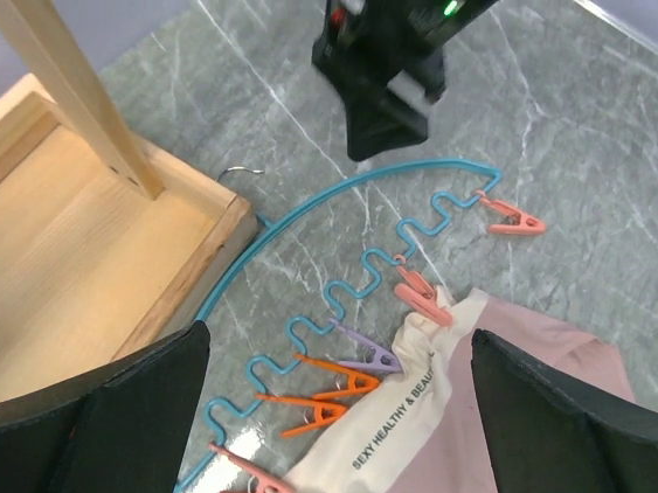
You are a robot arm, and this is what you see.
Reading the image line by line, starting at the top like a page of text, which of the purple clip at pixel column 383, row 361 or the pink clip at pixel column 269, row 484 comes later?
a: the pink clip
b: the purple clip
a

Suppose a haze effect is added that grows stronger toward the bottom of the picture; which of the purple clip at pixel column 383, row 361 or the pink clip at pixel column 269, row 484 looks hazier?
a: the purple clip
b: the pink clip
b

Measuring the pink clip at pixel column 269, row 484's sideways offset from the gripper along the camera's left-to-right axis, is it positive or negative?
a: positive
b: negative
b

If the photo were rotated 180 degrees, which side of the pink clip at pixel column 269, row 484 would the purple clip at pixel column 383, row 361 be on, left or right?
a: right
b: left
b

